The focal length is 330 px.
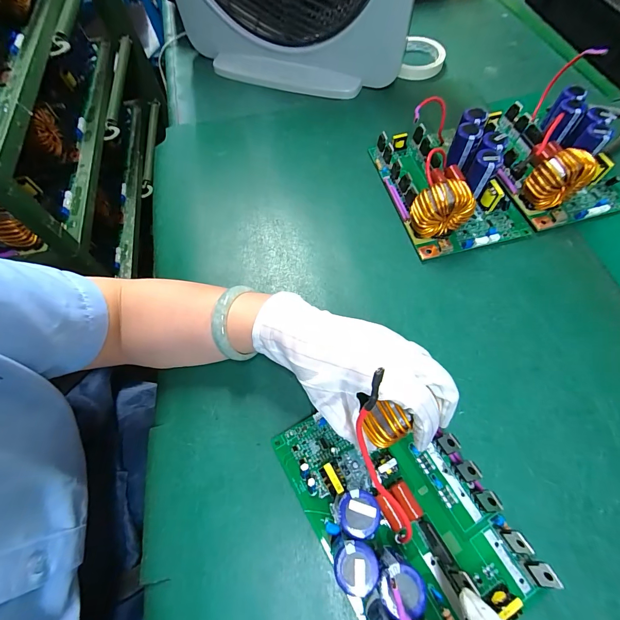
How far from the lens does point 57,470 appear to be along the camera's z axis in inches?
10.62

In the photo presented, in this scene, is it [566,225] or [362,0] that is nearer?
[566,225]

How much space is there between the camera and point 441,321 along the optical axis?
351 mm

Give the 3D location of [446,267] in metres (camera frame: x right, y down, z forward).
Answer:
(0.159, -0.050, 0.381)

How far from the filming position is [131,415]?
0.433 meters

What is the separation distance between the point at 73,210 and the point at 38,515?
1.203 feet

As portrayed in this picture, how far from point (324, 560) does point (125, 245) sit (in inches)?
21.43

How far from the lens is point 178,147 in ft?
1.592

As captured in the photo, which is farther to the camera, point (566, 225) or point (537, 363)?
point (566, 225)

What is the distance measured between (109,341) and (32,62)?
1.176 ft

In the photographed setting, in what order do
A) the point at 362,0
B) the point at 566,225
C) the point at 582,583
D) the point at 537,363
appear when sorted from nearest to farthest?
the point at 582,583
the point at 537,363
the point at 566,225
the point at 362,0

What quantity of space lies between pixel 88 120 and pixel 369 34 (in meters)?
0.449

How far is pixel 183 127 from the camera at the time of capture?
1.623 feet

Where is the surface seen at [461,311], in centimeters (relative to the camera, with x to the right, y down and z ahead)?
(16.5, 0.2, 35.6)

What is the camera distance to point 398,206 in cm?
41.6

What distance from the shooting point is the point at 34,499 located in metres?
0.243

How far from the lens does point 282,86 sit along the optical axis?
53.3 cm

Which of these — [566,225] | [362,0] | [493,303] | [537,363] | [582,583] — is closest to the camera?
[582,583]

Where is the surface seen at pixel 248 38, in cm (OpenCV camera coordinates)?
(-9.8, -43.1, 51.9)

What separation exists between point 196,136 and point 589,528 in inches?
24.82

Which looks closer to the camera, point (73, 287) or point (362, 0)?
point (73, 287)

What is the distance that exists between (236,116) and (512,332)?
1.605 feet

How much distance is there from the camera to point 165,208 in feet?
1.433
